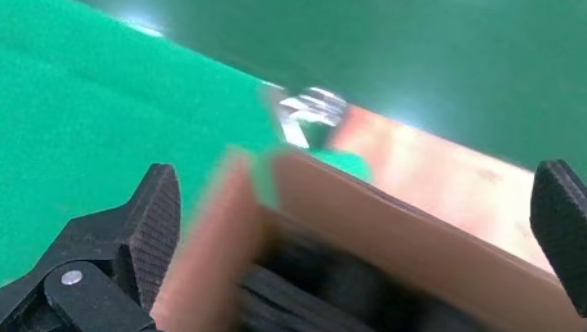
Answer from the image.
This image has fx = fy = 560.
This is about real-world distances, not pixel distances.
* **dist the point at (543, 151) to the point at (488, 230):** 110 mm
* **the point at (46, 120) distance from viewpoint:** 551 mm
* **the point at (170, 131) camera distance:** 543 mm
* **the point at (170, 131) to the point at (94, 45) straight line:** 126 mm
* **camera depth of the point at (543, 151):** 544 mm
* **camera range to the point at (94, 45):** 573 mm
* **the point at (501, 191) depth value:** 515 mm
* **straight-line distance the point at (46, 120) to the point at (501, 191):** 438 mm
